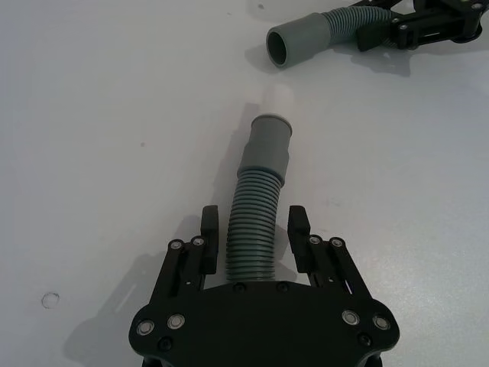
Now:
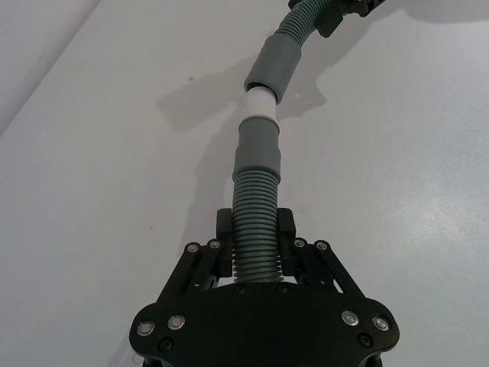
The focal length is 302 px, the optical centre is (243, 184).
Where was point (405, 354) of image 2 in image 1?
out of view
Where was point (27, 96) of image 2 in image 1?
out of view
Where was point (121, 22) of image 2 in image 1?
out of view
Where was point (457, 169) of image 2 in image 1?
out of view
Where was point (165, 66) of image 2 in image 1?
out of view
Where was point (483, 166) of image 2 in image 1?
out of view
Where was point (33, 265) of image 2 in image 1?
out of view
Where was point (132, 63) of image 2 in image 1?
out of view
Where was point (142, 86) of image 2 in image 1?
out of view
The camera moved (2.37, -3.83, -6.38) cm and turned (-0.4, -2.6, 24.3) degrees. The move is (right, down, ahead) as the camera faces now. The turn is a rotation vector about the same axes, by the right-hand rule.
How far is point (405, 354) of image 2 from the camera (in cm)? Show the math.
Match in image 1: out of view, so can't triangulate
Depth by eye ~ 18.8 cm
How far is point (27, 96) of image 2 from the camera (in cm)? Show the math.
Match in image 1: out of view, so can't triangulate
Depth by eye ~ 27.3 cm
